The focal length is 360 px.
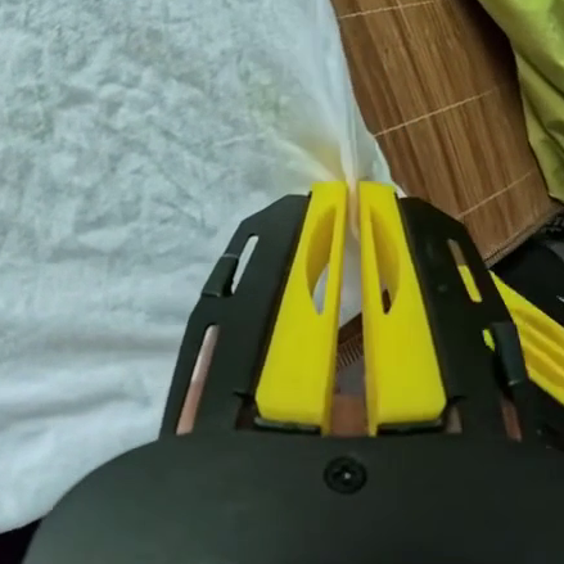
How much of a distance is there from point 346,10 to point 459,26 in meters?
0.109

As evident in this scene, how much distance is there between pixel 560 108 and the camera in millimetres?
217

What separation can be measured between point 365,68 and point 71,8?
195mm

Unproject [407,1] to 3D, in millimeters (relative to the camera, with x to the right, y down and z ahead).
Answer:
(93, -213, 209)

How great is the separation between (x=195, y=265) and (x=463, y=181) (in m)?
0.213

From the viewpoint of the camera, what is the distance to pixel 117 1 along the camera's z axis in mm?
148

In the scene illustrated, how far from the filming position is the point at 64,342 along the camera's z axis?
0.195 metres

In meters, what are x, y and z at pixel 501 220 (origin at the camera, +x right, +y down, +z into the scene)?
(0.193, -0.047, 0.278)

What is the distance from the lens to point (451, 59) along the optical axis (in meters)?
0.230

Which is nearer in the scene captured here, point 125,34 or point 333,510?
point 333,510

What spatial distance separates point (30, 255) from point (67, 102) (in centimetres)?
8.4

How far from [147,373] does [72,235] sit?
0.090 meters

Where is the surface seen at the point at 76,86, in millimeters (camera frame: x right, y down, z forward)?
(-114, -94, 158)

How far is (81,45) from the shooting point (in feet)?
0.497

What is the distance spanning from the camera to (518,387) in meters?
0.065

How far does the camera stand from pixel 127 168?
0.180 m

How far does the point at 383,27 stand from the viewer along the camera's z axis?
0.695 feet

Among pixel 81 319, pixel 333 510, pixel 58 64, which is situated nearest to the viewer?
pixel 333 510

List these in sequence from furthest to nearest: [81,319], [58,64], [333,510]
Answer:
[81,319] > [58,64] > [333,510]

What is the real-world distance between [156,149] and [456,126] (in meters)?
0.224

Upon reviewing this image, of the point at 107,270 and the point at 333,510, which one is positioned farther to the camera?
the point at 107,270

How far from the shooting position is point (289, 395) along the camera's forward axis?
0.071 m

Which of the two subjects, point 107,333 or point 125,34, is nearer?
point 125,34
